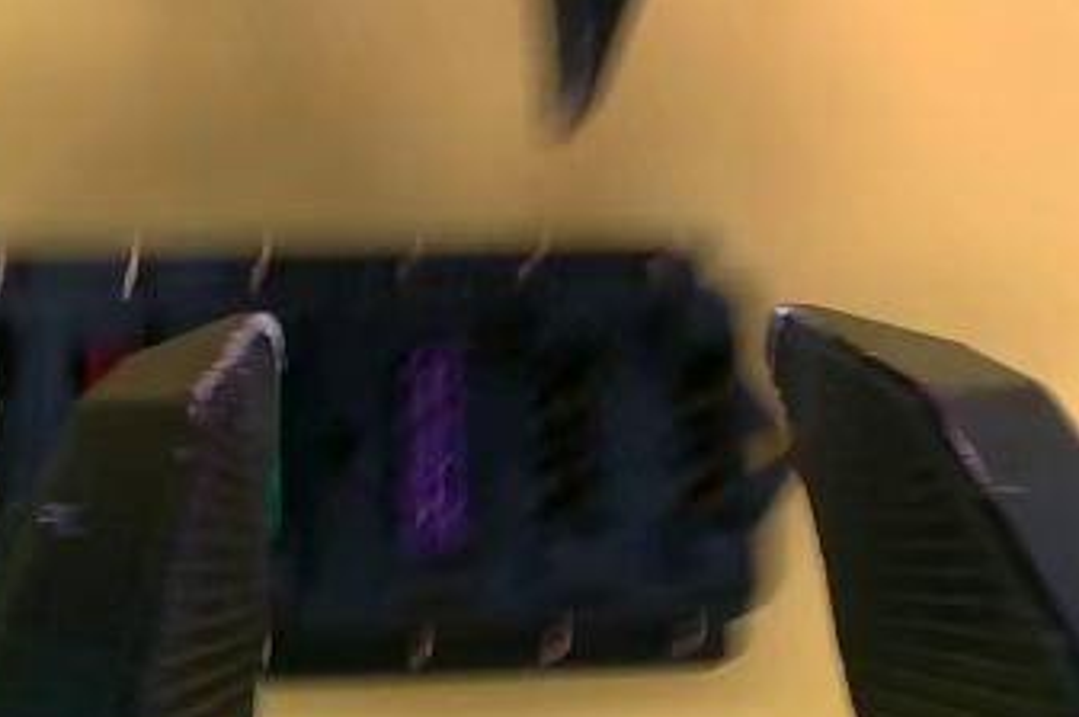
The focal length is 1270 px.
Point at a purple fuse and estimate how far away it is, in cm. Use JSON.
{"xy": [433, 510], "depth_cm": 13.3}
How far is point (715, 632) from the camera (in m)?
0.133
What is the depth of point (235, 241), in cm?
15.5
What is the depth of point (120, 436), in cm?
7.3
